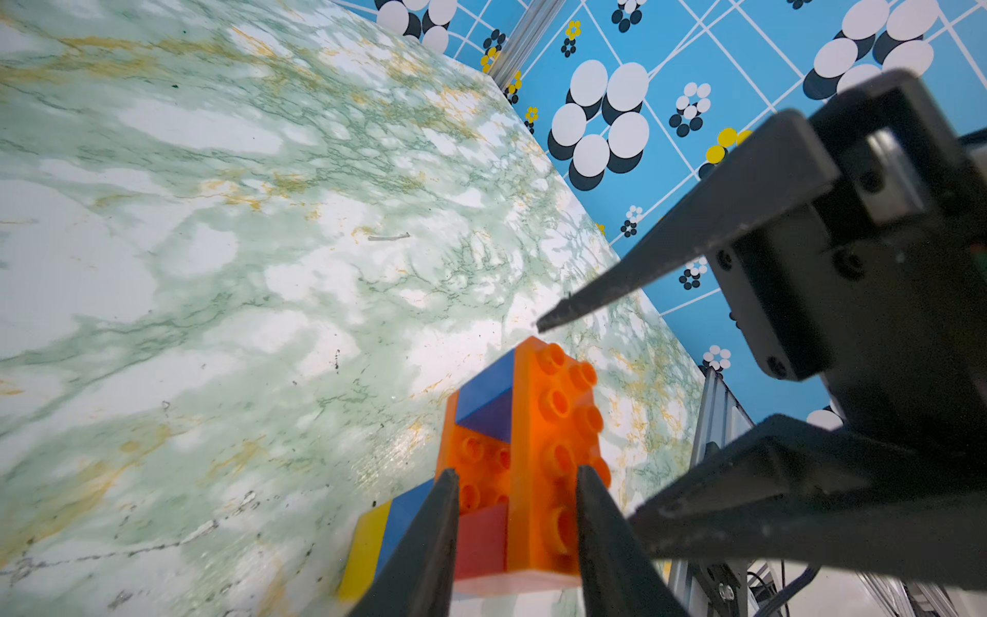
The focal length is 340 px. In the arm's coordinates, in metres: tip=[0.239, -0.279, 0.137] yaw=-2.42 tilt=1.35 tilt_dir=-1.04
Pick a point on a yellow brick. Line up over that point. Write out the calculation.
Yellow brick: pixel (368, 536)
Where the gripper would land: (509, 485)
Gap right in the picture ≈ 0.002 m
Gap up in the picture ≈ 0.008 m (measured in the arm's xy plane; from this camera angle, the point appears below the landing spot)
Picture right, in the arm's axes = (cos(yaw), sin(yaw)) = (cos(-2.42), sin(-2.42)) = (-0.751, -0.661)
Picture up, in the arm's axes = (-sin(yaw), cos(yaw)) = (0.661, -0.751)
Move = gap right × picture right + gap up × picture up = 0.002 × (-0.751, -0.661) + 0.008 × (0.661, -0.751) = (0.004, -0.007) m
New position = tip + move = (0.239, -0.279) + (0.004, -0.007) = (0.243, -0.286) m
Distance to move = √(0.004² + (-0.007)²) = 0.008 m
Lined up before moving (within 0.02 m)? 0.008 < 0.02, so yes
